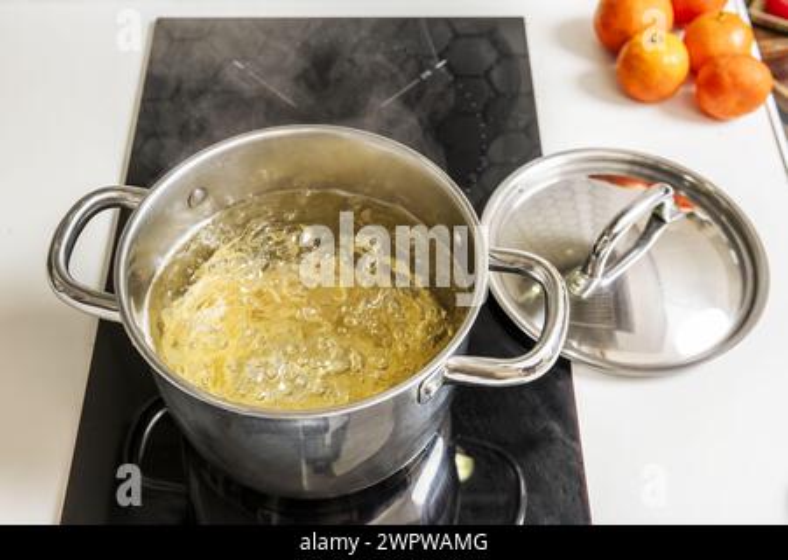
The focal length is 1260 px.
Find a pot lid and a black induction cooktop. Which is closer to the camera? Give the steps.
Pot lid: at (629, 258), depth ~ 88.3 cm
Black induction cooktop: at (408, 107), depth ~ 97.5 cm
Depths: 88.3 < 97.5
Answer: pot lid
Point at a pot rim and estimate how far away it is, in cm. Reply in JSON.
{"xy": [317, 412], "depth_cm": 66.4}
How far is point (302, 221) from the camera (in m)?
0.840
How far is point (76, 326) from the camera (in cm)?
84.9
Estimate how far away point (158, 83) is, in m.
0.986
